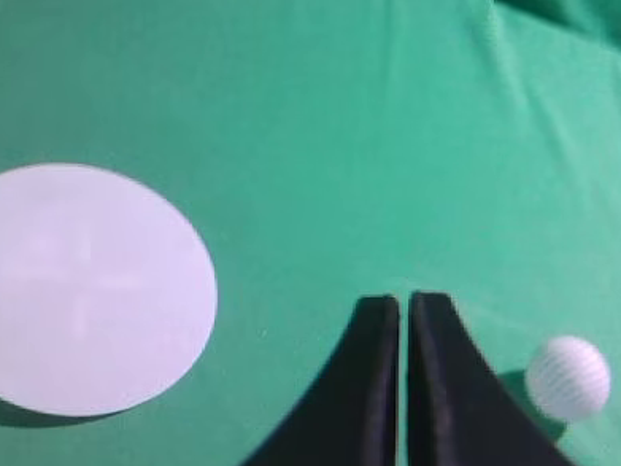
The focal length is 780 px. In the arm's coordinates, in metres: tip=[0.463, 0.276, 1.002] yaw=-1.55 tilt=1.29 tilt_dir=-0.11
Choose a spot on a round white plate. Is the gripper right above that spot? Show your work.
Round white plate: pixel (69, 295)
Going straight down, the gripper lands: below the image
Offset right in the image ≈ -0.064 m
Offset up in the image ≈ 0.140 m
Image right, in the arm's axes = (cos(yaw), sin(yaw)) = (cos(-1.55), sin(-1.55)) = (0.021, -1.000)
Image up, in the arm's axes = (-sin(yaw), cos(yaw)) = (1.000, 0.021)
Move = offset right * image right + offset up * image up = -0.064 * (0.021, -1.000) + 0.140 * (1.000, 0.021) = (0.139, 0.067) m
Target = tip + move = (0.463, 0.276) + (0.139, 0.067) = (0.602, 0.343) m
Distance to move = sqrt(0.139^2 + 0.067^2) = 0.154 m
Lined up (within 0.02 m)? 0.154 >= 0.02, so no
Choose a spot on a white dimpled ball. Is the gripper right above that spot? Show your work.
White dimpled ball: pixel (570, 372)
Going straight down, the gripper lands: below the image
Offset right in the image ≈ 0.159 m
Offset up in the image ≈ 0.147 m
Image right, in the arm's axes = (cos(yaw), sin(yaw)) = (cos(-1.55), sin(-1.55)) = (0.021, -1.000)
Image up, in the arm's axes = (-sin(yaw), cos(yaw)) = (1.000, 0.021)
Move = offset right * image right + offset up * image up = 0.159 * (0.021, -1.000) + 0.147 * (1.000, 0.021) = (0.150, -0.156) m
Target = tip + move = (0.463, 0.276) + (0.150, -0.156) = (0.613, 0.120) m
Distance to move = sqrt(0.150^2 + (-0.156)^2) = 0.216 m
Lined up (within 0.02 m)? 0.216 >= 0.02, so no
